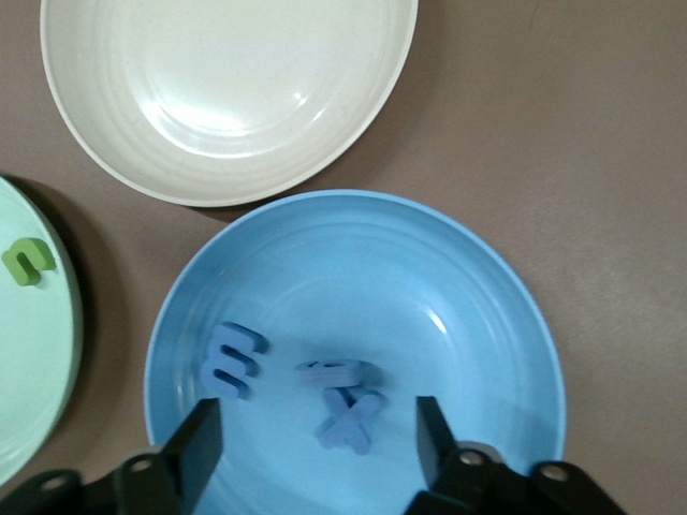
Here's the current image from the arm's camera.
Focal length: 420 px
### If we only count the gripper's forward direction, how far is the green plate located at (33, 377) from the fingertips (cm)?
8.0 centimetres

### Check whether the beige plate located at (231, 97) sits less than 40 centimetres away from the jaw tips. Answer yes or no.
yes

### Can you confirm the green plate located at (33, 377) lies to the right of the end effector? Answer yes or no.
no

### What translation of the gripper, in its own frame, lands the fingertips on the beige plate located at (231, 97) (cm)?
left 5.2 centimetres / up 14.2 centimetres / forward 8.4 centimetres

